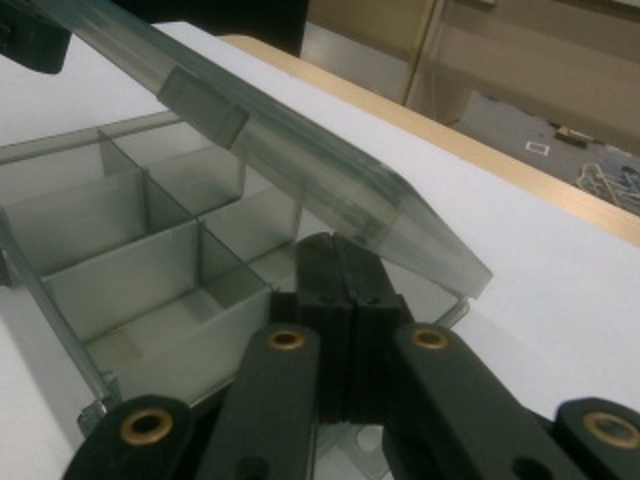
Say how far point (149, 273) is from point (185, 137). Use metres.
0.116 metres.

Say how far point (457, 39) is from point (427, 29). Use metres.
0.110 metres.

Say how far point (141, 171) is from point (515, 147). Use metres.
2.148 metres.

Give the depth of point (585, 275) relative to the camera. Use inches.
10.6 inches.

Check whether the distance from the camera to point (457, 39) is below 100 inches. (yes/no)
Yes.

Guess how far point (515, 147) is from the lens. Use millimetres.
2070 millimetres.

